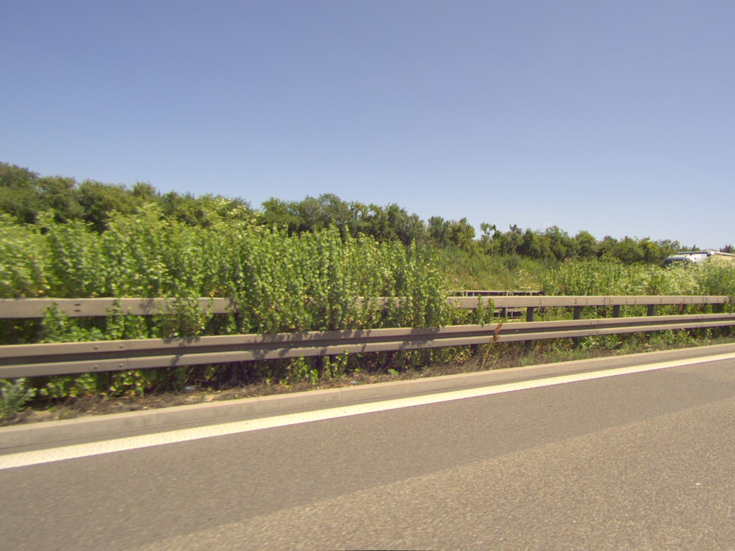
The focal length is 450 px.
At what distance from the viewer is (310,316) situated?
594cm

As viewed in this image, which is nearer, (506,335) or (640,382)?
(640,382)

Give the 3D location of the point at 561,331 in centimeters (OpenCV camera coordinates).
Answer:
(358, 99, 819)

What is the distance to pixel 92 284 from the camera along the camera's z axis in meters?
4.98

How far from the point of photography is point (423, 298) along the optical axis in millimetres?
6677

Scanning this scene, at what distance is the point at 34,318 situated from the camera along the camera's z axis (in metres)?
4.72

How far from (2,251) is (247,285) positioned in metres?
2.56

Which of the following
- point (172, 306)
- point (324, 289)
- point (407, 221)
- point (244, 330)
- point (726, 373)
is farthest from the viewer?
point (407, 221)

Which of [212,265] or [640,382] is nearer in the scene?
[212,265]

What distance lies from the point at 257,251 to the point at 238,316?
1.45 metres

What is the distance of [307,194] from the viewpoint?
35.2m

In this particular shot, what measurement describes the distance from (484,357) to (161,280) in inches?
191

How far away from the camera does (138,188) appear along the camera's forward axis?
30.0 metres

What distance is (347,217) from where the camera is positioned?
1395 inches

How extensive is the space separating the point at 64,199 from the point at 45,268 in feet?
86.5

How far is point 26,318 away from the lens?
5093 mm

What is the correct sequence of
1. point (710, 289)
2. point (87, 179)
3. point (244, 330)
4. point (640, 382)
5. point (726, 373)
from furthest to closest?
point (87, 179) > point (710, 289) > point (726, 373) > point (640, 382) > point (244, 330)

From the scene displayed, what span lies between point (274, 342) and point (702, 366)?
23.8 feet

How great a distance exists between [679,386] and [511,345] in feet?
10.2

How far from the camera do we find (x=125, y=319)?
534 centimetres

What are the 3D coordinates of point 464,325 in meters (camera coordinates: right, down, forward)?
(1.54, 0.76, 7.10)

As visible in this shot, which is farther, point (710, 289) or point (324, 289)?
point (710, 289)

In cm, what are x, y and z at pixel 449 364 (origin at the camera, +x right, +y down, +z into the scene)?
(124, 130, 683)
